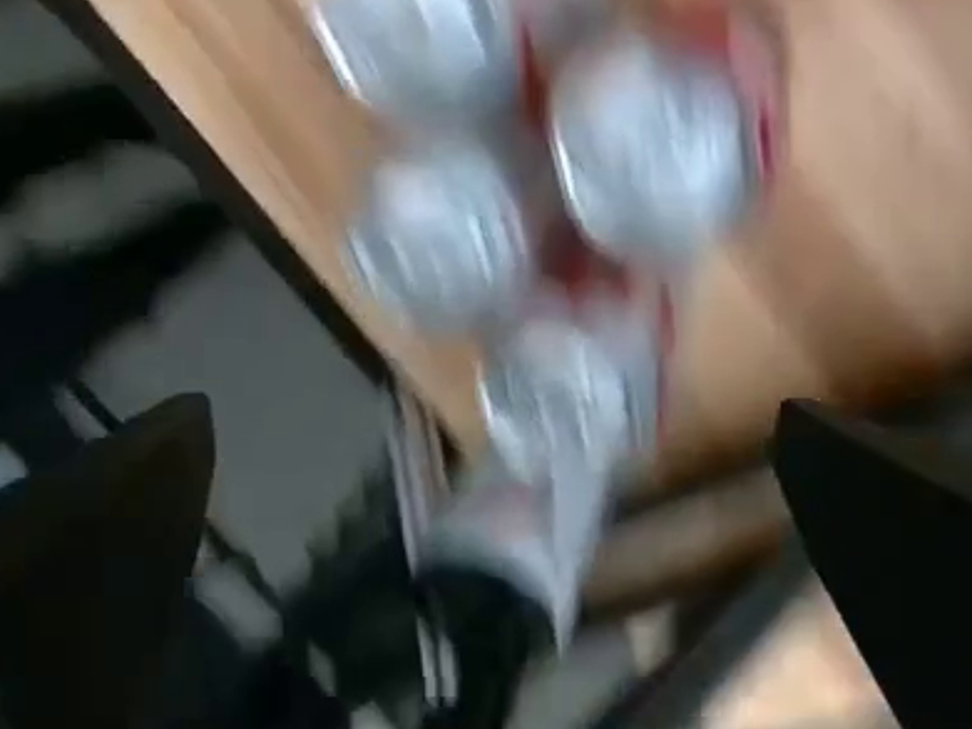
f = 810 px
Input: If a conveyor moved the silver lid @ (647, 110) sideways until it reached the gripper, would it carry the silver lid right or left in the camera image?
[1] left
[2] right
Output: 1
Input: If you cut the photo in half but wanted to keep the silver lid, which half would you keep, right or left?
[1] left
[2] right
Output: 2
